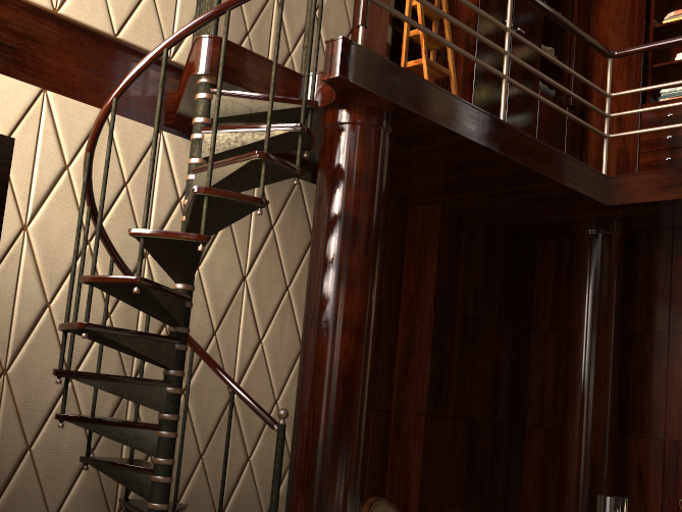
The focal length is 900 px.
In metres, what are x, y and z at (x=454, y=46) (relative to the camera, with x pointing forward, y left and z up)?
(4.12, -0.50, 0.93)

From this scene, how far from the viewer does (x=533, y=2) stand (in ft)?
15.3

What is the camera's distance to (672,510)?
5149 mm

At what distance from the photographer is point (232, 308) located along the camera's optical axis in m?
4.39

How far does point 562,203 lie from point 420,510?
1864mm

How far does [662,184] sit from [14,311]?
3.32 m

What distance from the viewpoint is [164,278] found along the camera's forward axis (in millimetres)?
4092

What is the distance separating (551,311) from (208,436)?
262 cm

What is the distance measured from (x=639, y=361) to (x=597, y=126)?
160 cm

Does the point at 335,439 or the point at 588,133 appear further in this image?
the point at 588,133

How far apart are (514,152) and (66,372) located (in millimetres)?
2333

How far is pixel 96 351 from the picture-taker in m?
3.80

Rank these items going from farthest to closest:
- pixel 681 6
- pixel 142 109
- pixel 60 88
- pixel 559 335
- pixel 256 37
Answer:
pixel 681 6 → pixel 559 335 → pixel 256 37 → pixel 142 109 → pixel 60 88

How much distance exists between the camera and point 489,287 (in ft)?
18.4

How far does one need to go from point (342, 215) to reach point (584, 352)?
220 cm

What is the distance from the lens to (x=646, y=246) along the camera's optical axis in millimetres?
5546

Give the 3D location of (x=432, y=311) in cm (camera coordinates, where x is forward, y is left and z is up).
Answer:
(519, -52, -32)

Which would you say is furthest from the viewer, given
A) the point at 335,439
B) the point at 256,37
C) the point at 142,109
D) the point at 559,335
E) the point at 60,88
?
the point at 559,335

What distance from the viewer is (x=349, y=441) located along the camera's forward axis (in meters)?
3.57

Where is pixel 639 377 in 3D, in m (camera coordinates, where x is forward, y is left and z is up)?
(5.42, -1.74, -0.72)

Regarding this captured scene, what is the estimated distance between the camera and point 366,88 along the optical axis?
358 centimetres

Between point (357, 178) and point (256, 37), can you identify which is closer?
point (357, 178)

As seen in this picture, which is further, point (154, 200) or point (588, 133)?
point (588, 133)
